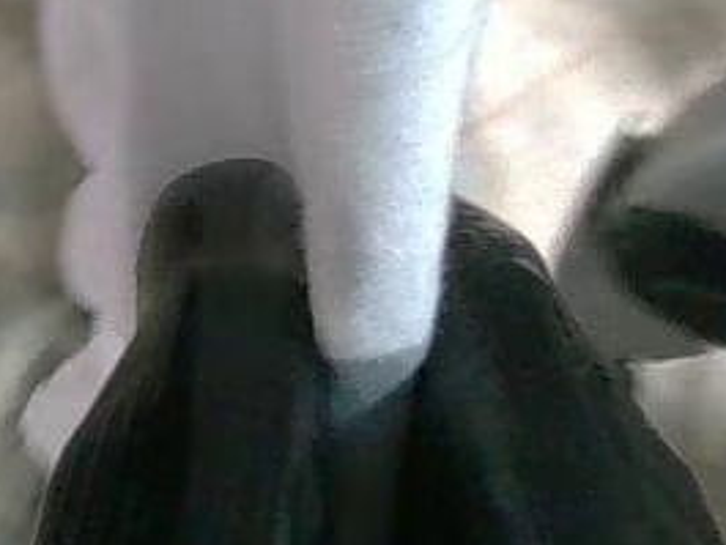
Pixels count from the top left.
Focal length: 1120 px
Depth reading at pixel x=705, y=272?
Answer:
Estimated at 44.3 centimetres.
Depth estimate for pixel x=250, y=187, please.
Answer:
Around 7.6 centimetres.
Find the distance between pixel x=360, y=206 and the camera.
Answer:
I'd say 6.5 centimetres.
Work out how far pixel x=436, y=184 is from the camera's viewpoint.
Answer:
The camera is 6.7 centimetres from pixel x=436, y=184.
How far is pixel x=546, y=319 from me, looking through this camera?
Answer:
The depth is 6.8 centimetres.
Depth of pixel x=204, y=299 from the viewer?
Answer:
That's 6.5 centimetres.
